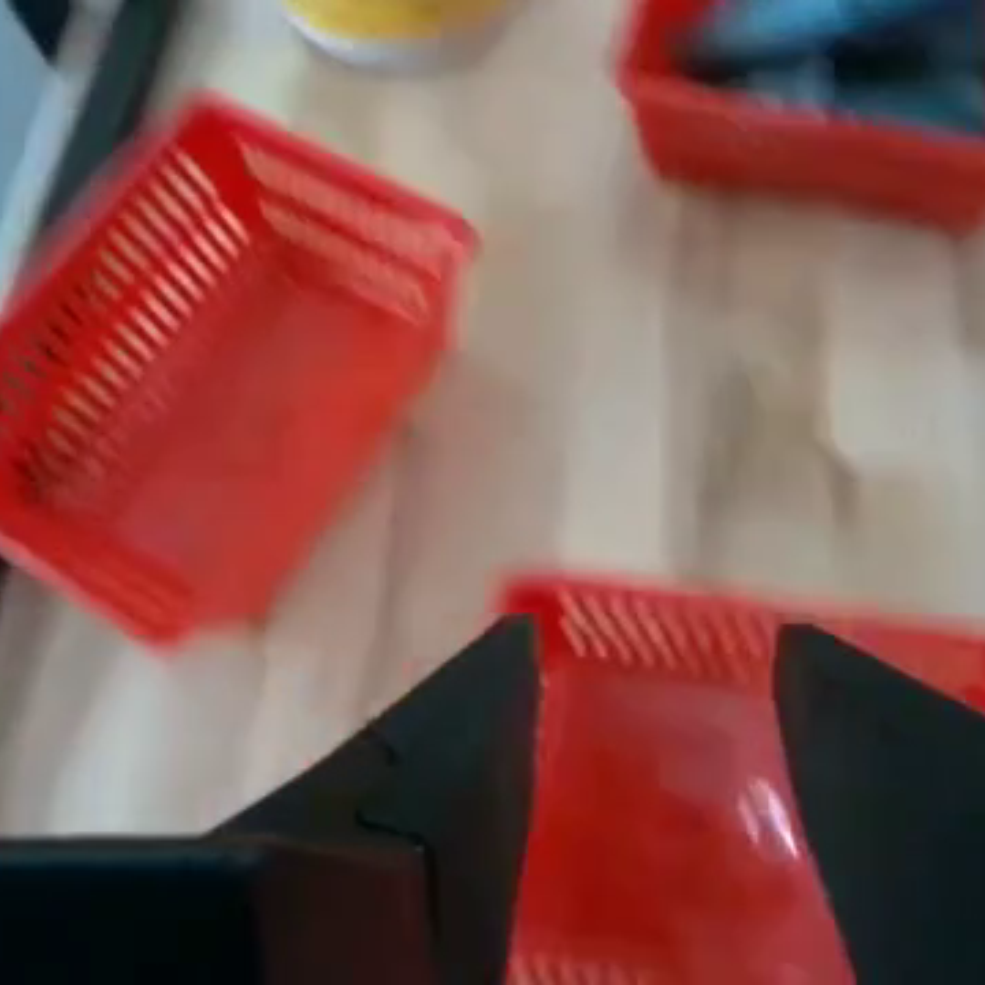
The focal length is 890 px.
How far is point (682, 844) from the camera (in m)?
0.264
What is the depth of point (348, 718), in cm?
28.4
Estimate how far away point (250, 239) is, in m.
0.329
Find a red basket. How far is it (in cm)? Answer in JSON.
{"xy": [143, 439], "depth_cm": 31.8}
